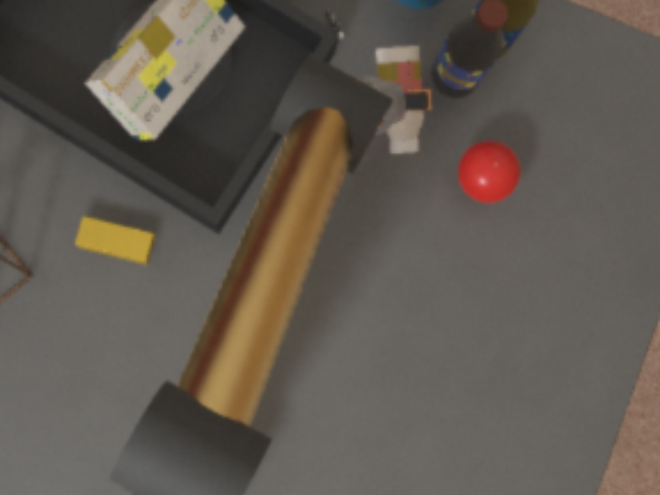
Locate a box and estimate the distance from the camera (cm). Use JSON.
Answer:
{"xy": [166, 56], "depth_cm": 132.9}

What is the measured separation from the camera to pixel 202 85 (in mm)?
1421

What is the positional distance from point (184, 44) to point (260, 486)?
0.503 metres

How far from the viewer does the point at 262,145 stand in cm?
135.3

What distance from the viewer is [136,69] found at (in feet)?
4.277

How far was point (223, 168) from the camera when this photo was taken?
4.659ft

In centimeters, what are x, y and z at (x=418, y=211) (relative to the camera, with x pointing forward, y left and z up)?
(143.1, -10.4, 4.2)

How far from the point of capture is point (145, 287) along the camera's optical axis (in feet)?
4.590

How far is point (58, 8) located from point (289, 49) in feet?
0.915

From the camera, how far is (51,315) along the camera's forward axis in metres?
1.388

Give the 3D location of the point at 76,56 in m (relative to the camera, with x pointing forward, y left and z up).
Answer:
(1.426, 0.299, 0.226)

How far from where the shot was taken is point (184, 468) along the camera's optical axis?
78.0 cm

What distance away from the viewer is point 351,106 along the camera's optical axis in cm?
101.8
